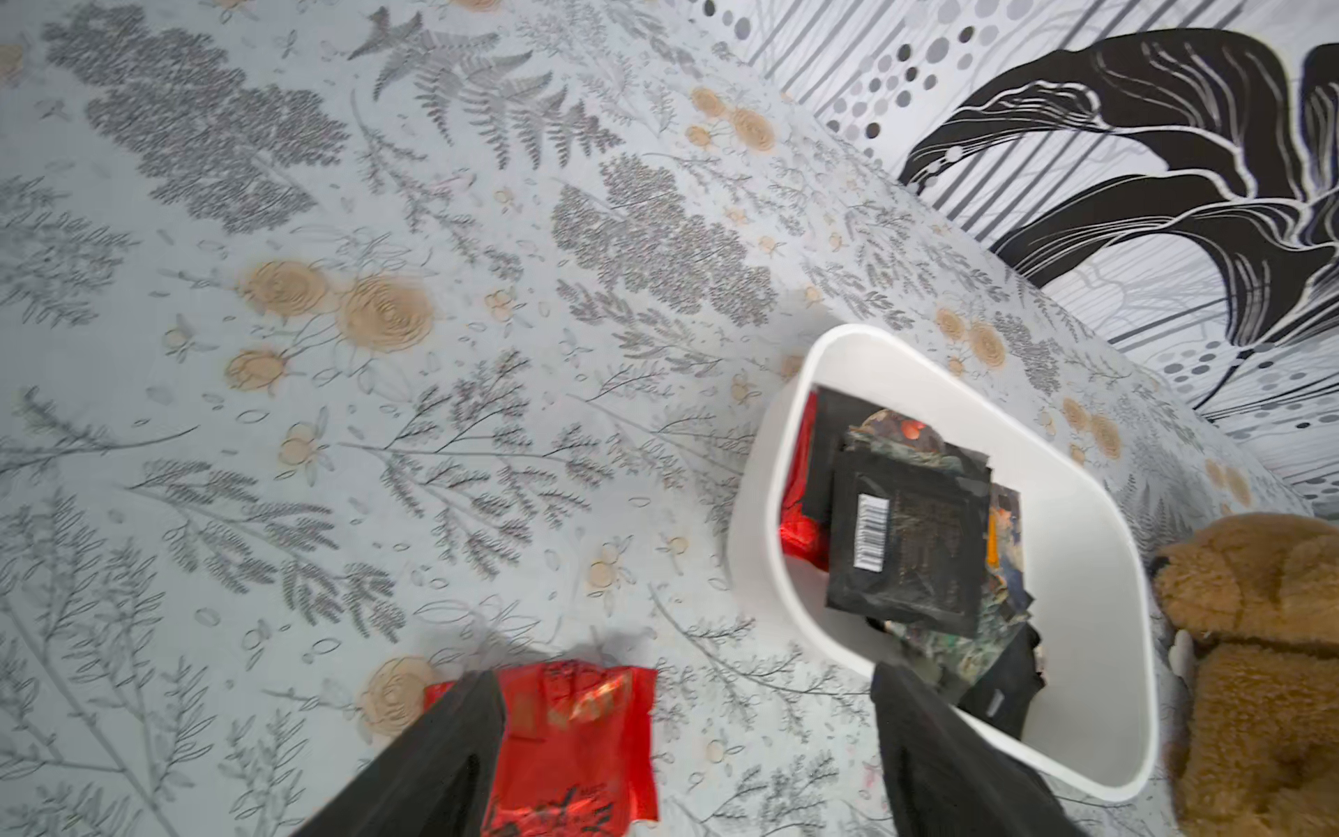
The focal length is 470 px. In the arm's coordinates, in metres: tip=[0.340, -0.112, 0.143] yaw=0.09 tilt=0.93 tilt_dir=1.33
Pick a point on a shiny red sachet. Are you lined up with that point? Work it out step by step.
Shiny red sachet: at (572, 747)
Where the gripper would land if lowered vertically: (561, 658)
Offset right in the picture: about 0.005 m
Offset up in the picture: about -0.029 m
Picture right, in the arm's axes = (cos(yaw), sin(yaw)) = (cos(0.09), sin(0.09)) = (0.996, 0.090)
Picture up, in the arm's axes = (-sin(yaw), cos(yaw)) = (-0.090, 0.996)
Move = offset right * picture right + offset up * picture up = 0.005 * (0.996, 0.090) + (-0.029) * (-0.090, 0.996) = (0.008, -0.028) m
Goal = tip + move = (0.340, -0.112) + (0.008, -0.028) = (0.348, -0.140) m
Distance to move = sqrt(0.008^2 + (-0.028)^2) = 0.029 m
Lined up (within 0.02 m)? 0.029 >= 0.02, so no
